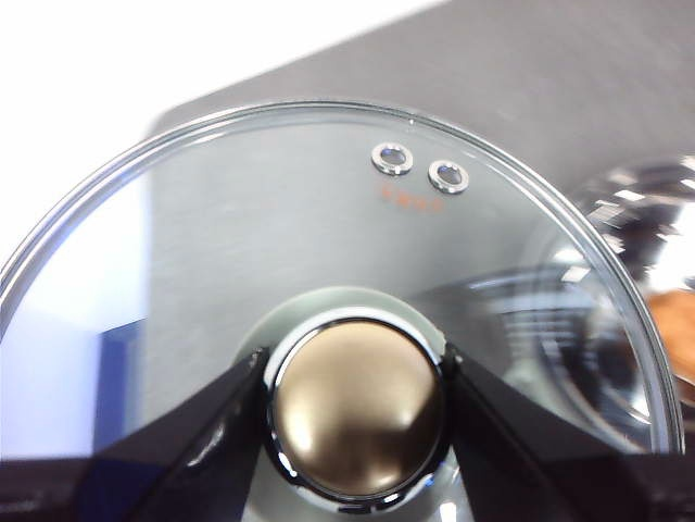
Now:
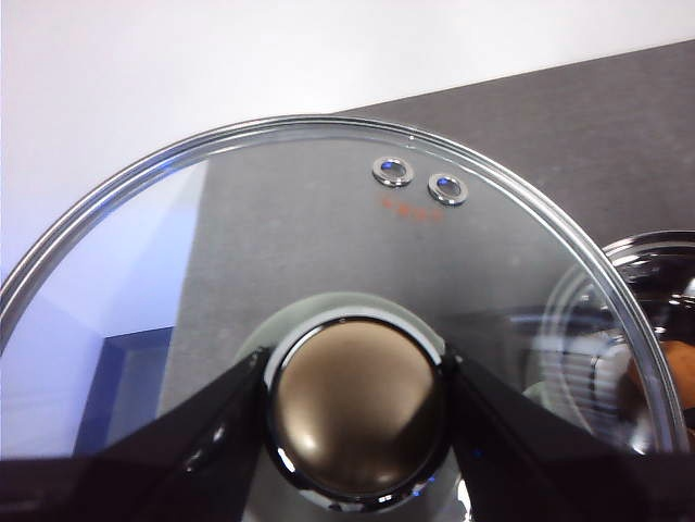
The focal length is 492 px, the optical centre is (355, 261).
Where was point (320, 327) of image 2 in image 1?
moved
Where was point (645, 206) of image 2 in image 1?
[635, 130]
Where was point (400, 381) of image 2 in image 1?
moved
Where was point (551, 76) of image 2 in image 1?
out of view
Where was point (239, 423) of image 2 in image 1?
on the gripper
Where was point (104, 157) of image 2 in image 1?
[45, 154]
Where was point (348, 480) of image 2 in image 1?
moved
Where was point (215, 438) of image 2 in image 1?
on the gripper
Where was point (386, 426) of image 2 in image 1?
moved
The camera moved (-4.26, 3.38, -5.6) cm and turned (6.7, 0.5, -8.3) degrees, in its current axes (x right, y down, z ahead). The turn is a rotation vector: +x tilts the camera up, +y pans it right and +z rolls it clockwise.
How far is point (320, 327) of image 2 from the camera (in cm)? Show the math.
Same point in image 1: it moved, so can't triangulate
Depth ≈ 11.2 cm
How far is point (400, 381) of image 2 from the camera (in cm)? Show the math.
Same point in image 1: it moved, so can't triangulate
Depth ≈ 10.8 cm
